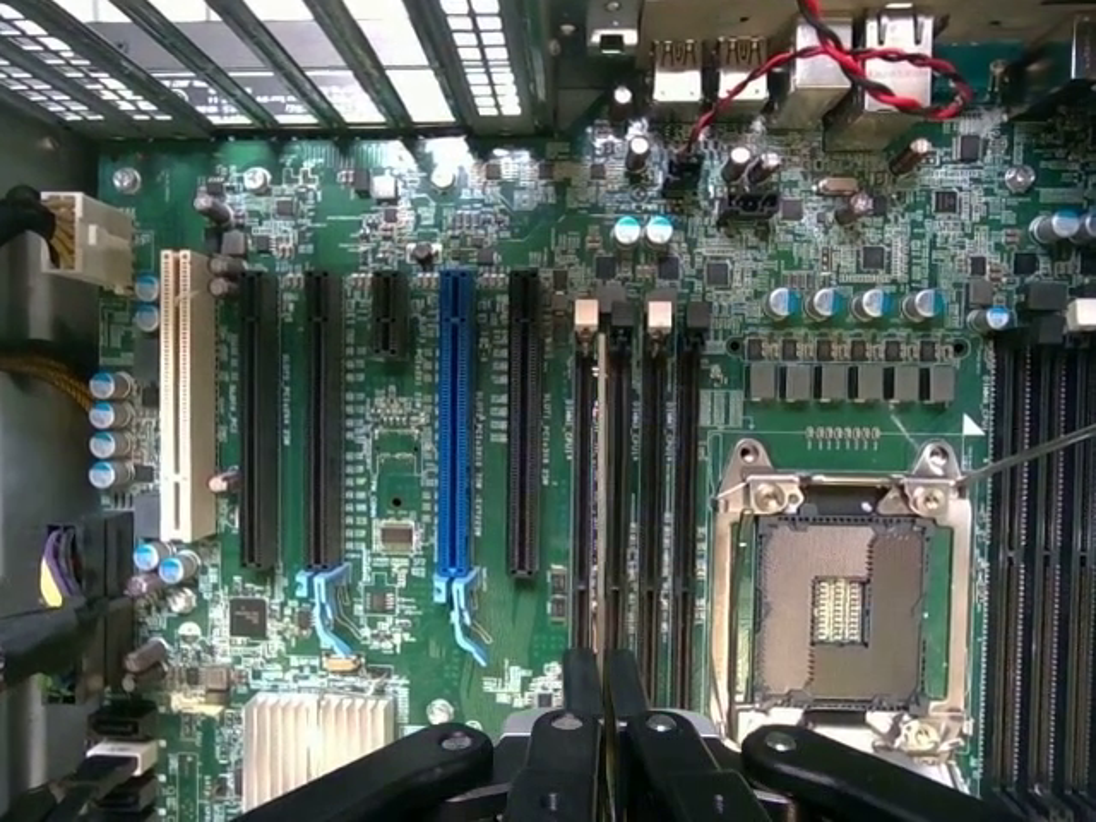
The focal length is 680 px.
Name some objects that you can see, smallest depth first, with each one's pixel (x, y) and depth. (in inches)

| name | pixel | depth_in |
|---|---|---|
| white power connector | [93, 240] | 7.5 |
| white expansion slot | [187, 339] | 7.7 |
| black memory slot | [1084, 605] | 7.8 |
| blue expansion slot | [454, 576] | 7.8 |
| black memory slot | [653, 367] | 7.9 |
| black expansion slot | [389, 290] | 7.9 |
| black memory slot | [617, 418] | 8.0 |
| black memory slot | [684, 543] | 8.0 |
| black memory slot | [584, 384] | 8.0 |
| black expansion slot | [524, 439] | 8.0 |
| green motherboard | [511, 393] | 8.0 |
| black expansion slot | [259, 377] | 8.1 |
| silver heatsink | [290, 740] | 8.1 |
| black memory slot | [324, 339] | 8.1 |

